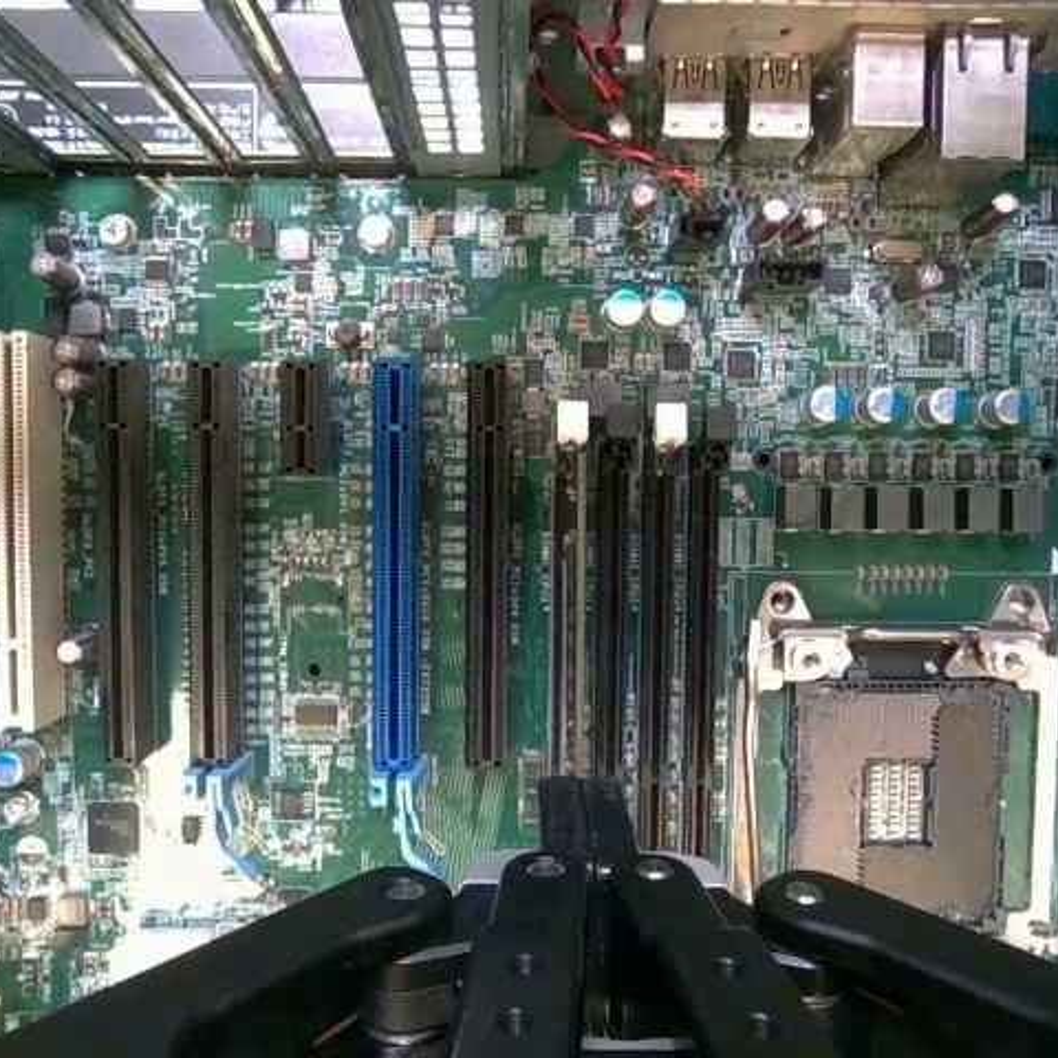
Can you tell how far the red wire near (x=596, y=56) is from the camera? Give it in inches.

6.7

